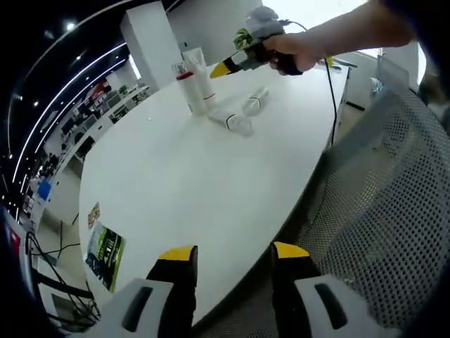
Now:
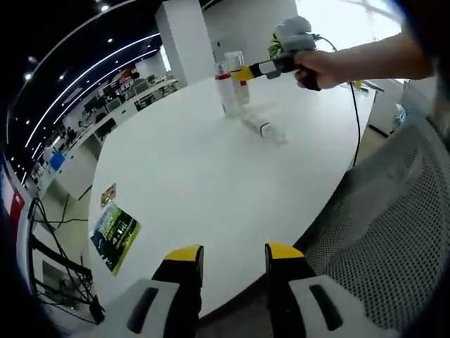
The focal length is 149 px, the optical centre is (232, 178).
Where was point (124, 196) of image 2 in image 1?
[107, 215]
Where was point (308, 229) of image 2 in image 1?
[289, 219]
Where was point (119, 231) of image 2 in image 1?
[108, 249]
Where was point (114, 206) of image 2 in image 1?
[100, 225]
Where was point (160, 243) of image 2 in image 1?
[145, 254]
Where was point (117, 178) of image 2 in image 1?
[100, 196]
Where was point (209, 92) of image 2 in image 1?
[178, 94]
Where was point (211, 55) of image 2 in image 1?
[179, 56]
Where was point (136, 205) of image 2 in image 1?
[119, 220]
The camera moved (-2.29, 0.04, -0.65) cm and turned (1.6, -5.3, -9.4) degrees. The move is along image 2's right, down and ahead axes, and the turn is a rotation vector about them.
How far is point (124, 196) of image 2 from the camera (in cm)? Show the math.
Same point in image 1: (107, 215)
Lens distortion: too large to triangulate
Depth by eye ≈ 27.4 cm
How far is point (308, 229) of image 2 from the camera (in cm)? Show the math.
Same point in image 1: (289, 219)
Lens distortion: too large to triangulate
Depth by eye ≈ 16.6 cm
